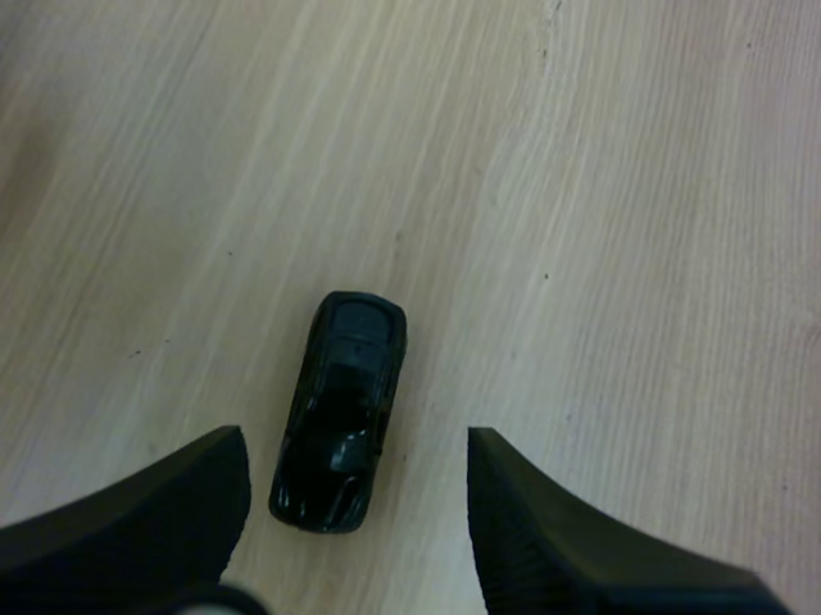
> How long is the little black car physically?
around 0.066 metres
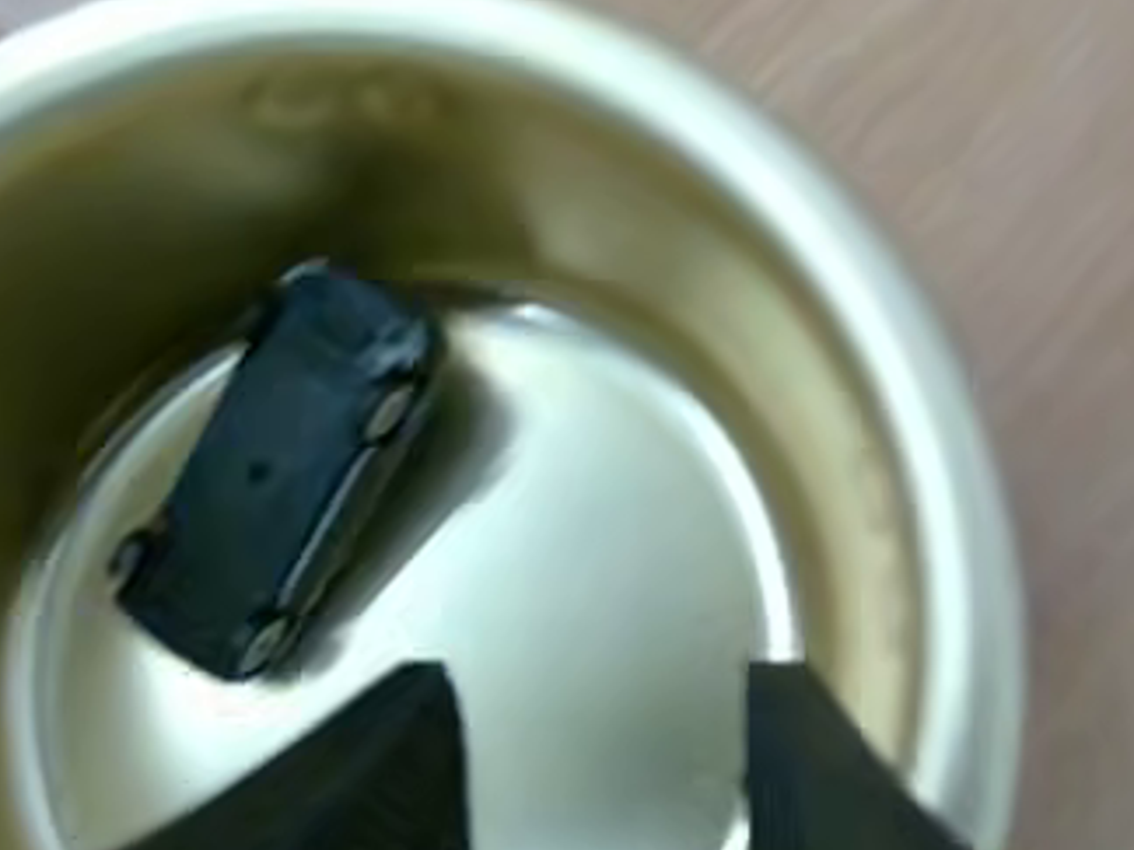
> How long is the car physically?
around 0.062 metres
